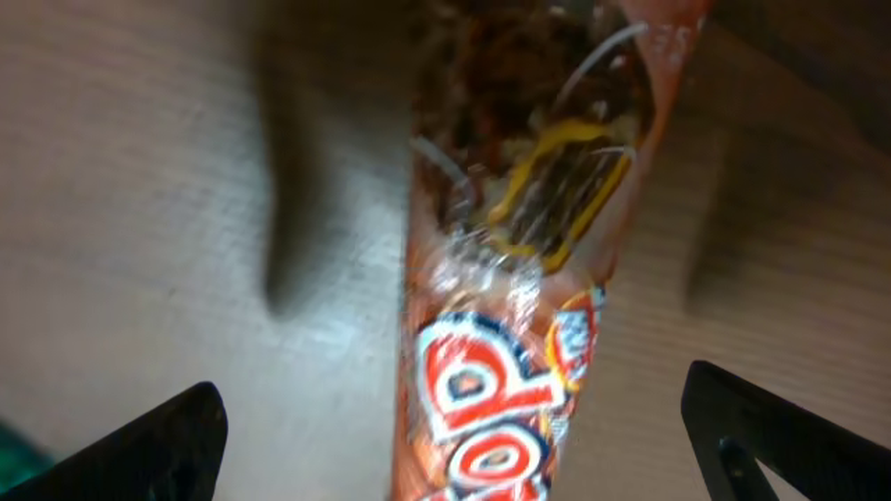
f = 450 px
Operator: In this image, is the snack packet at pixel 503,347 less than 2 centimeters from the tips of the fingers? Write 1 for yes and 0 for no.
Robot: 0
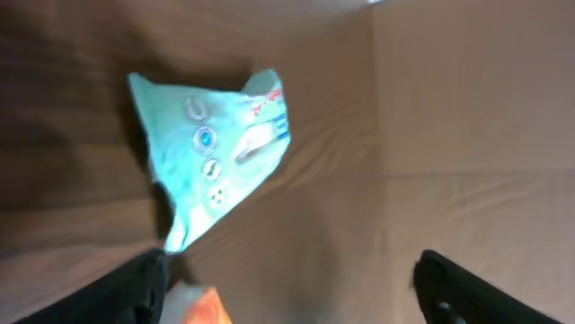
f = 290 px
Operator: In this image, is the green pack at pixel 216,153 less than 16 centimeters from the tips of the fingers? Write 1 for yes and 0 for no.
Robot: 1
